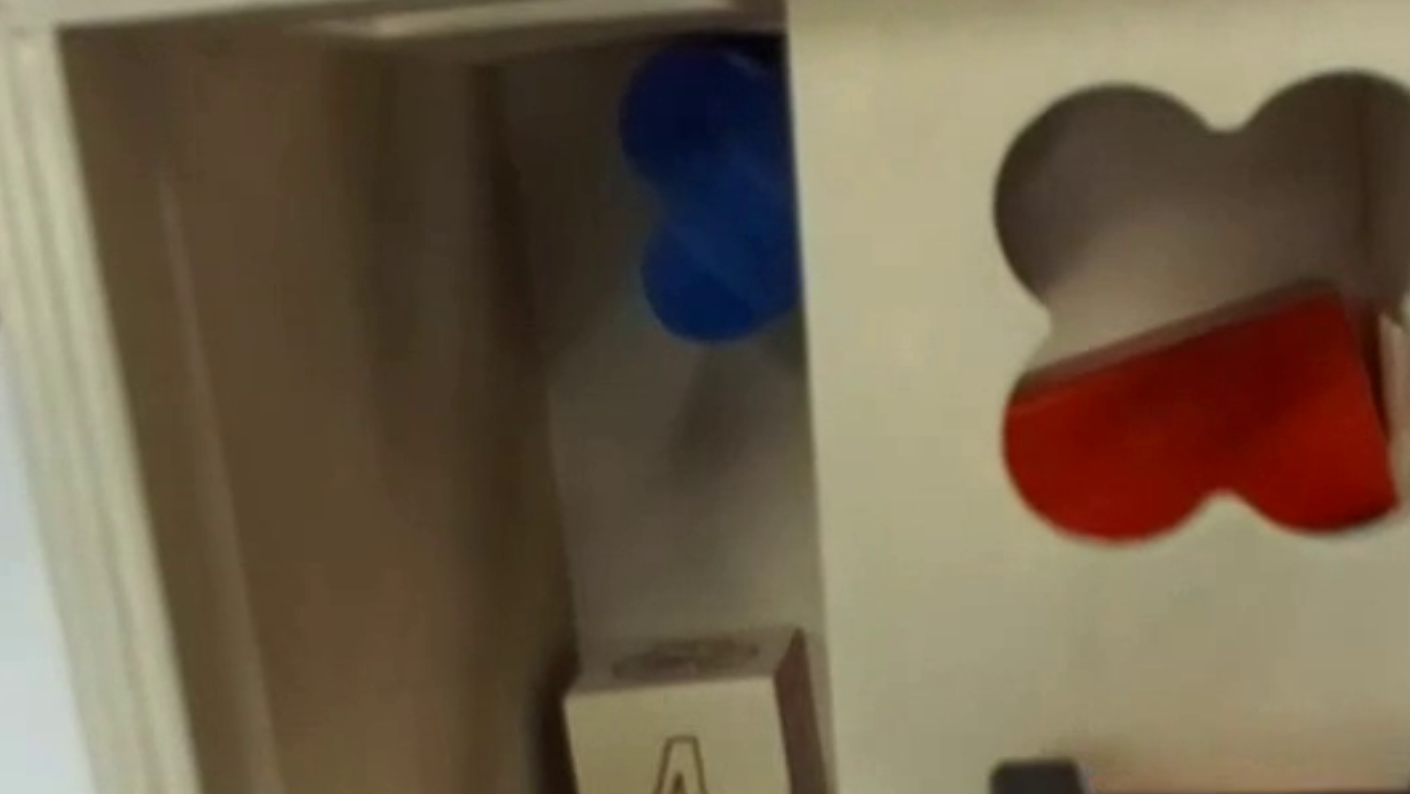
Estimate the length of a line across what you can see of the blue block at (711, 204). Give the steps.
True span ≈ 3.7 cm
Opposite edges: (697, 42), (724, 343)
Span in pixels = √((724 - 697)² + (343 - 42)²) = 302 px
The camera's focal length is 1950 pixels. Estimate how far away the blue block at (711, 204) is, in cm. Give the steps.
Distance from the camera = focal length × true span / span in pixels = 1950 × 3.7 / 302 = 23.9 cm
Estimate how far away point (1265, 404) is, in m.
0.254
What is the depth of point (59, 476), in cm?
16.0
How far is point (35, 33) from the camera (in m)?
0.152
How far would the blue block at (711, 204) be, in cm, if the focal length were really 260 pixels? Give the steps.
Distance from the camera = focal length × true span / span in pixels = 260 × 3.7 / 302 = 3.2 cm
